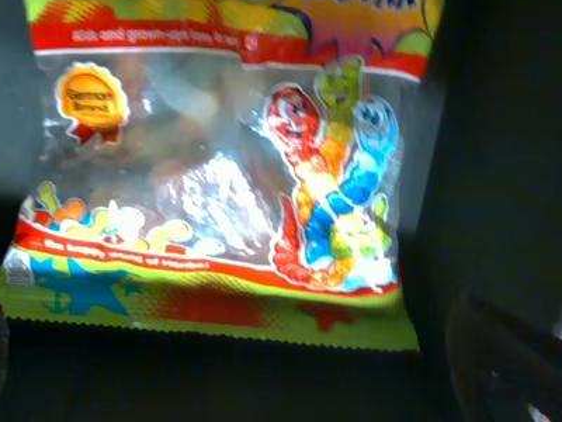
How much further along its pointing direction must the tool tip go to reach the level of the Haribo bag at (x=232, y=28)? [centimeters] 6.8 cm
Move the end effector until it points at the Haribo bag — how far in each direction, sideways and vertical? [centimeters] Right: 0.3 cm, up: 5.2 cm
